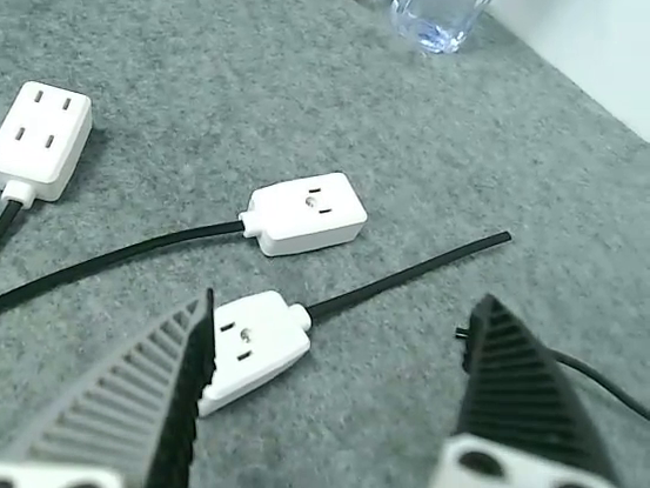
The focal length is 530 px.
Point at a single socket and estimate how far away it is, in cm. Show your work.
Location: (250, 340)
Opposite edges: (221, 306), (264, 383)
Apparent span = √((264 − 221)² + (383 − 306)²) = 88 px
True span ≈ 3.1 cm
Depth = focal length × true span / apparent span = 530 × 3.1 / 88 = 18.7 cm
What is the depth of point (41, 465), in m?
0.076
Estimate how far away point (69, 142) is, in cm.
22.1
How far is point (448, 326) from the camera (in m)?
0.240
